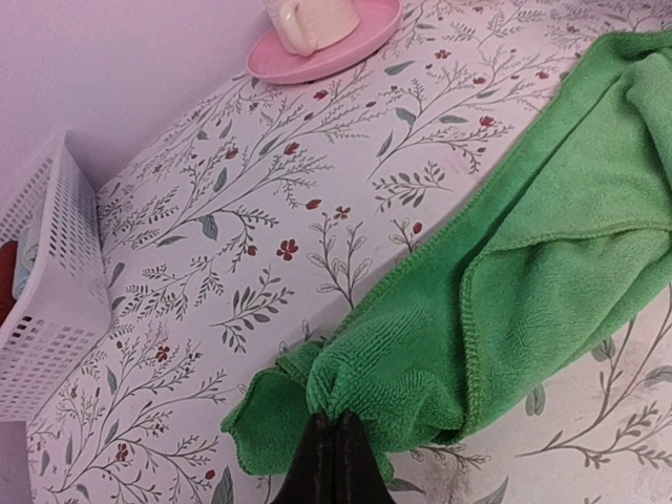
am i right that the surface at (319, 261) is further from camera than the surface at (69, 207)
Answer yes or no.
no
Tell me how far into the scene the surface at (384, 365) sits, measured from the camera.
11 centimetres
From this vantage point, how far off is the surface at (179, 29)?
39 centimetres
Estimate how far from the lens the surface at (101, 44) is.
35 centimetres
